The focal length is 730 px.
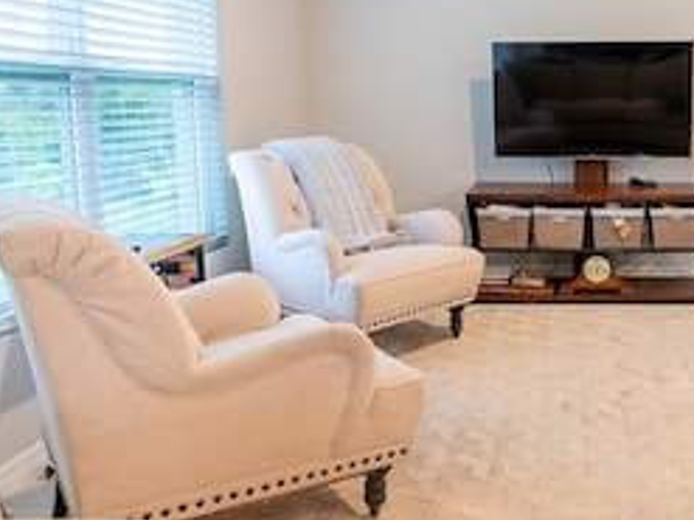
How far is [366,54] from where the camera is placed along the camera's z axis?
4.36m

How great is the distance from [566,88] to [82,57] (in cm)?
235

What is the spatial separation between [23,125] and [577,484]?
6.43ft

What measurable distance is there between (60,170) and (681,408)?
7.36ft

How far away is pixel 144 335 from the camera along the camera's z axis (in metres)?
1.73

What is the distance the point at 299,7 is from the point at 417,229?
5.35ft

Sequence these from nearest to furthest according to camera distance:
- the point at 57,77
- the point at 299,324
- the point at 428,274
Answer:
the point at 299,324 → the point at 57,77 → the point at 428,274

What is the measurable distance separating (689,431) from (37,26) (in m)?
2.44

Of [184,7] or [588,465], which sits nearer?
[588,465]

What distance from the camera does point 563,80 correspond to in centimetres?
385

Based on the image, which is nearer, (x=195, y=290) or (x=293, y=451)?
(x=293, y=451)

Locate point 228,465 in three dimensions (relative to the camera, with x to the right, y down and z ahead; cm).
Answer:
(-24, 46, 187)

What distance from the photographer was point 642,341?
10.5 feet

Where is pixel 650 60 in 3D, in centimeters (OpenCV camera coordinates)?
(166, -110, 370)

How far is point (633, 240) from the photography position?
12.4ft

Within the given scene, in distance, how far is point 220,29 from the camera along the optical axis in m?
3.57

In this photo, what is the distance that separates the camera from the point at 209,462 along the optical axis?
1.85 m

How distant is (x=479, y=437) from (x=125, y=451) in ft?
3.65

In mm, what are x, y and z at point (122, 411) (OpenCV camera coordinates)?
(-437, 312, 1778)

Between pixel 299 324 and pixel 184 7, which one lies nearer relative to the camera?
pixel 299 324

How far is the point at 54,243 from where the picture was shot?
162cm

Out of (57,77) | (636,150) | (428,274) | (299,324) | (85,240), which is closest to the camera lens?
(85,240)

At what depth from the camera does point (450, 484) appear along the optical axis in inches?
85.8
